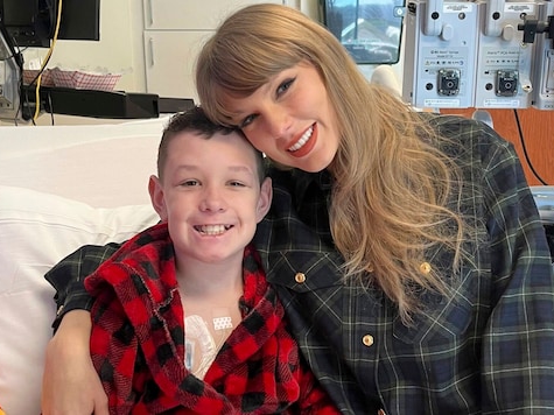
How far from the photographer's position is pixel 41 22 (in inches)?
96.1

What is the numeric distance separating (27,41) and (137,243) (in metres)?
1.60

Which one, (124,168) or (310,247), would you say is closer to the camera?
(310,247)

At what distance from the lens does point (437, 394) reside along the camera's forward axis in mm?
1116

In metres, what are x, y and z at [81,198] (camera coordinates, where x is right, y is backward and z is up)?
(-0.49, -1.69, 0.02)

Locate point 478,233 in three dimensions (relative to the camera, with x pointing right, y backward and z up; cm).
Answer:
(35, -113, -4)

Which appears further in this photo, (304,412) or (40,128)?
(40,128)

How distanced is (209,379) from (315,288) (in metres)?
0.23

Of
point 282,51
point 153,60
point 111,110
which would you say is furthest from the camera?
point 153,60

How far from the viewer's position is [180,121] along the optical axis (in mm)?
1125

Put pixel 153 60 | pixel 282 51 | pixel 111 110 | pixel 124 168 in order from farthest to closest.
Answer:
pixel 153 60
pixel 111 110
pixel 124 168
pixel 282 51

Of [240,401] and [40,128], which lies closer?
[240,401]

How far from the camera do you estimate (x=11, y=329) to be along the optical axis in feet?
3.78

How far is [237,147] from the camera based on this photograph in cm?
108

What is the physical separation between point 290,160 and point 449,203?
11.7 inches

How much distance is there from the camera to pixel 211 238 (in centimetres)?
104

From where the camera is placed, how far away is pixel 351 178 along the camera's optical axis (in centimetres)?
111

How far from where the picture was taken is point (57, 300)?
3.84ft

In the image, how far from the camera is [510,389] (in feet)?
3.53

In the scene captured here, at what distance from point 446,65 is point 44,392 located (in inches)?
42.3

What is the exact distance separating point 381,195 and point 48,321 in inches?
24.6

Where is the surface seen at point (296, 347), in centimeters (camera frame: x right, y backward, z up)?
(3, -113, -24)

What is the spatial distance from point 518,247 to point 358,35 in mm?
3350
